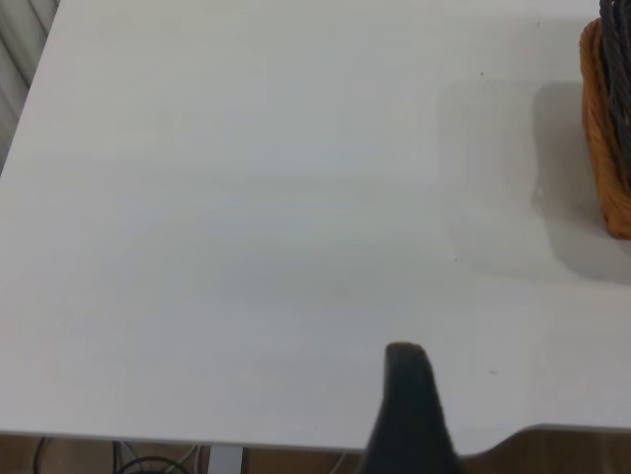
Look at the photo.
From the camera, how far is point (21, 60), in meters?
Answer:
I'd estimate 0.745 meters.
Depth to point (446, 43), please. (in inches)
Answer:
Approximately 24.7 inches.
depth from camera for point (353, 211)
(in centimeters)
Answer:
Depth: 54.1 centimeters.
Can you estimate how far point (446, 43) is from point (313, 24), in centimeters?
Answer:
~13.5 centimeters
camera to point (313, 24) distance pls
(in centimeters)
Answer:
Depth: 63.9 centimeters.
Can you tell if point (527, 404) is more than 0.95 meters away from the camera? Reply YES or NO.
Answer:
NO.
